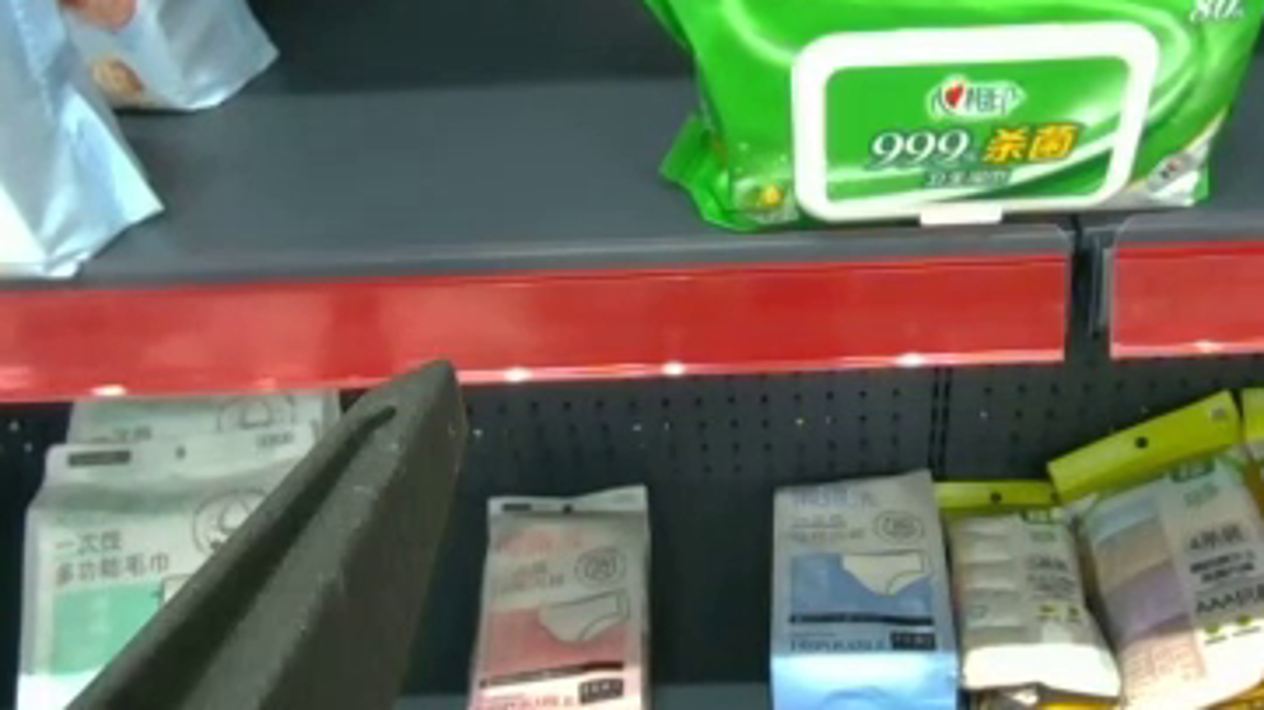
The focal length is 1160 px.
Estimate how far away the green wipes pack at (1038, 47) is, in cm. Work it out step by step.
Real size ≈ 16.9 cm
Edges: (699, 73), (1257, 31)
Apparent size = sqrt((1257 - 699)^2 + (73 - 31)^2) = 560 px
Depth = focal length * real size / apparent size = 1160 * 16.9 / 560 = 35.0 cm
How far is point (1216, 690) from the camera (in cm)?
65.8
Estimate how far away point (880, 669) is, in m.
0.703
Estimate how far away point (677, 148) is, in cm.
42.5
